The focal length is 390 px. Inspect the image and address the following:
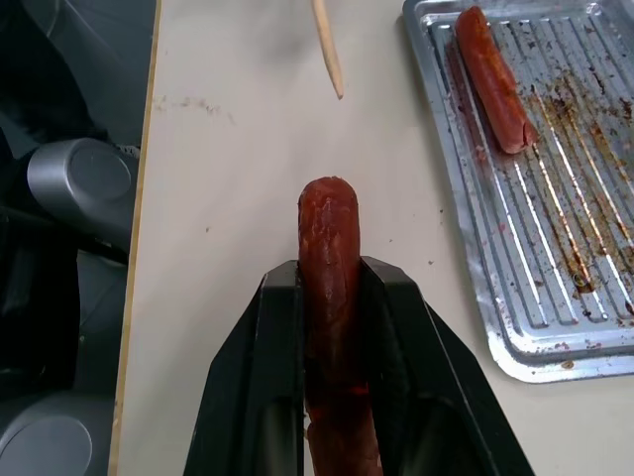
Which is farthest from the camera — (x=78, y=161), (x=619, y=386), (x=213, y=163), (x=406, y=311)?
(x=78, y=161)

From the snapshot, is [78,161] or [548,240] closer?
[548,240]

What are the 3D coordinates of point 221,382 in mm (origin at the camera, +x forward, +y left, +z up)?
(61, 14, -23)

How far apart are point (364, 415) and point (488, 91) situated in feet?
0.633

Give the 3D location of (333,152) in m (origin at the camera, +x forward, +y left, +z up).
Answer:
(0.217, -0.013, 0.047)

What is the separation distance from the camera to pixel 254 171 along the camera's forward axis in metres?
0.213

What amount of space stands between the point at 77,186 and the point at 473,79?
32.8 cm

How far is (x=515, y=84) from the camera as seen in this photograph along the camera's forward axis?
207mm

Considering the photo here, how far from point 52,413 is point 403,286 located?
0.305m

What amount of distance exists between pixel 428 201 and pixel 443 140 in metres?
0.036

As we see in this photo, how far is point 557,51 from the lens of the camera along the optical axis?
0.765ft

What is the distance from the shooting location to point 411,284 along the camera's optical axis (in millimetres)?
76

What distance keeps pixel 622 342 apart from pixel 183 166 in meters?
0.226

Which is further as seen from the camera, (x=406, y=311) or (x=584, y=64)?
(x=584, y=64)

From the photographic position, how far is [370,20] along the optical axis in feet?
0.843

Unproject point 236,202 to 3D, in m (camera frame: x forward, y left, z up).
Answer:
(0.204, 0.039, 0.017)

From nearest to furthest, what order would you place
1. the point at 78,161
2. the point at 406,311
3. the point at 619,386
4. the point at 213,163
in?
the point at 406,311 → the point at 619,386 → the point at 213,163 → the point at 78,161

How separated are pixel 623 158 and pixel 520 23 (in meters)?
0.107

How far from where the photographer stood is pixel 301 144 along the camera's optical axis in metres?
0.220

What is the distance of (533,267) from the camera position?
7.14 inches

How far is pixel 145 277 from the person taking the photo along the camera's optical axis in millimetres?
186

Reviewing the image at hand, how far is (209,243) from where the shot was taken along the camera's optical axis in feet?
0.637

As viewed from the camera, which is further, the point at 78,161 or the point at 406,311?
the point at 78,161
